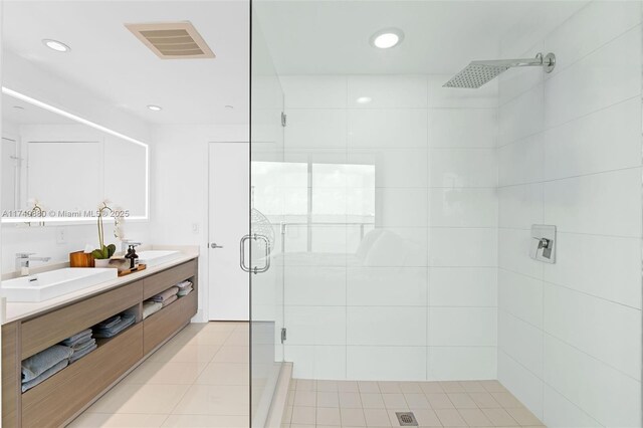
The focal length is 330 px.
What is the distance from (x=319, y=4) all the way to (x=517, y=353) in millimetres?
1950

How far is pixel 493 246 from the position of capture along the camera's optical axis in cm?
168

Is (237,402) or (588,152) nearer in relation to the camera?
(588,152)

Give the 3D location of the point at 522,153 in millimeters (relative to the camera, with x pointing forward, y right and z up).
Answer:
(1621, 994, 300)

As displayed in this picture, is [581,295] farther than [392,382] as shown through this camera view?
No

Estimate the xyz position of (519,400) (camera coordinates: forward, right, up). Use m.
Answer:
(1.61, 0.98, -0.92)

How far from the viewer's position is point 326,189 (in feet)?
5.97

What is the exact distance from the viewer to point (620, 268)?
1.28m

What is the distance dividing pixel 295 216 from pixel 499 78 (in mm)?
1256

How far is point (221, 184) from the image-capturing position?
12.3 feet

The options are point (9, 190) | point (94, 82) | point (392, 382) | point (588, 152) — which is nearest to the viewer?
point (588, 152)

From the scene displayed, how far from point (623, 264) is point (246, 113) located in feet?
10.2

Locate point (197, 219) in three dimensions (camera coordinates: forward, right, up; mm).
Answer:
(3734, -1411, -63)

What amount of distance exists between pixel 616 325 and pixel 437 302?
0.70 meters

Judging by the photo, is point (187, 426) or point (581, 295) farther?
point (187, 426)

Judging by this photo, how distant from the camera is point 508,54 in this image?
161 cm

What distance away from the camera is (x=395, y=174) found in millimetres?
1719

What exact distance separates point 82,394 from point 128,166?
2.16m

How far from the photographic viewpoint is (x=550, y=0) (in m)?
1.44

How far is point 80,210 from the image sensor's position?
271 centimetres

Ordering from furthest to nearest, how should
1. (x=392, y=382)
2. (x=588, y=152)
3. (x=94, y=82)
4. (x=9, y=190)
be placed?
(x=94, y=82), (x=9, y=190), (x=392, y=382), (x=588, y=152)

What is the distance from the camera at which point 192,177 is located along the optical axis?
3740 mm

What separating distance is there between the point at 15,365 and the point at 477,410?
2.17m
